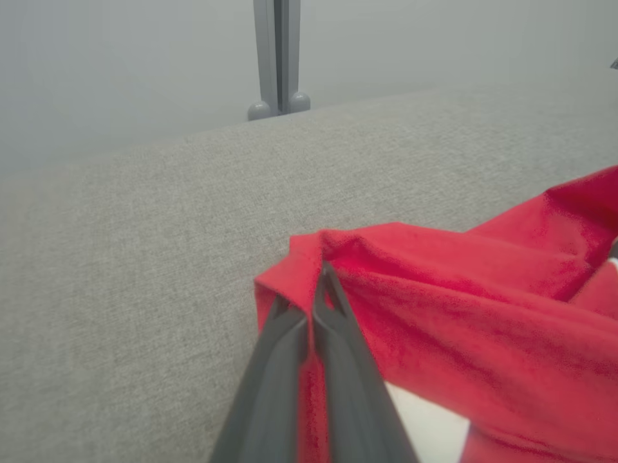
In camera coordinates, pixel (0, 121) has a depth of 0.398 m.
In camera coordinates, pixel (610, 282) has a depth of 0.105 m.
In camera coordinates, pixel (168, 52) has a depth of 0.425 m.
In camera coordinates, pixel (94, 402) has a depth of 0.107 m.
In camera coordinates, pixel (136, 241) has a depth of 0.160 m.
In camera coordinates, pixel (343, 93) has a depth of 0.584 m.
